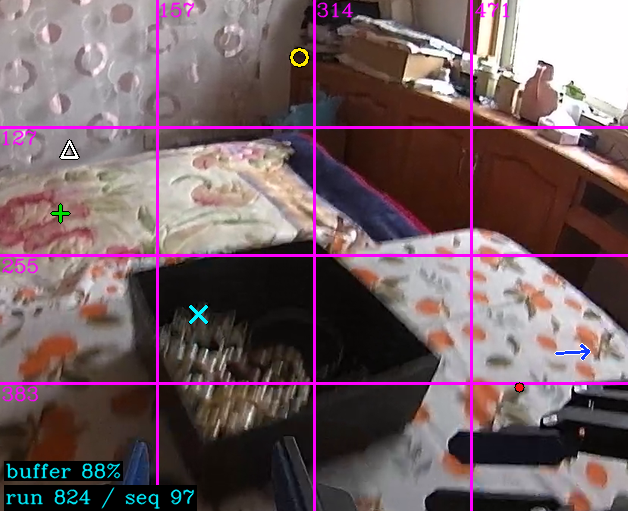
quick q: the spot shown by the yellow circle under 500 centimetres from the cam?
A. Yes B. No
A
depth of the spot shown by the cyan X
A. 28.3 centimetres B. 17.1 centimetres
A
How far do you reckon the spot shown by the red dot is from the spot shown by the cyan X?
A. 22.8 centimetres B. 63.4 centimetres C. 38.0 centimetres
A
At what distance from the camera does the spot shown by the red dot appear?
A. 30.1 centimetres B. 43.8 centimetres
A
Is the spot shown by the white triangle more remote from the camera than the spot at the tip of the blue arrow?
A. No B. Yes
B
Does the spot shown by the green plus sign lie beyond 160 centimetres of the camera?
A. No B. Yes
A
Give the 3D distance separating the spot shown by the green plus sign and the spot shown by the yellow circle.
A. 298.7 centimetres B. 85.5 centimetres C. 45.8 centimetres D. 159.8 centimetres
D
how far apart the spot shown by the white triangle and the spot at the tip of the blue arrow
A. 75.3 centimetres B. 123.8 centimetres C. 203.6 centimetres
C
